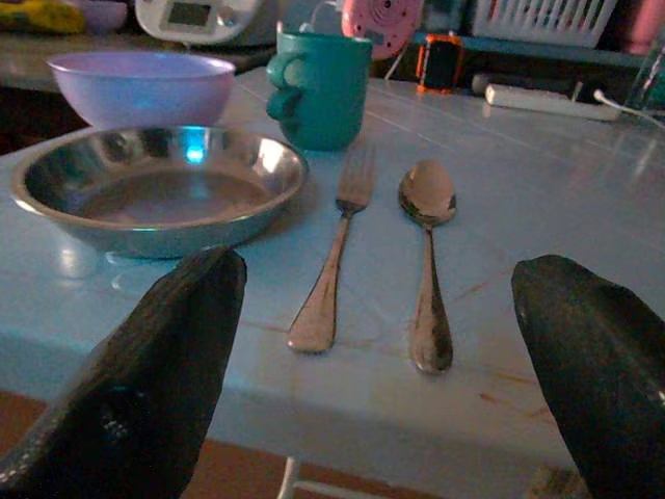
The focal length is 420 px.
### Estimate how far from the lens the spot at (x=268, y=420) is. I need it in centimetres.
around 14.1 centimetres

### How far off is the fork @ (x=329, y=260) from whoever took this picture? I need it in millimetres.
around 210 millimetres

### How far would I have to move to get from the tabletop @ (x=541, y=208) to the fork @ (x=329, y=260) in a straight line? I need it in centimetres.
around 17.2 centimetres

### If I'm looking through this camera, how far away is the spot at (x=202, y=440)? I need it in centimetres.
around 7.7 centimetres

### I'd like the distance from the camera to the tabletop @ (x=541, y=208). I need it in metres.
around 0.292 metres

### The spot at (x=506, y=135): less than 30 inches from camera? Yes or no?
yes

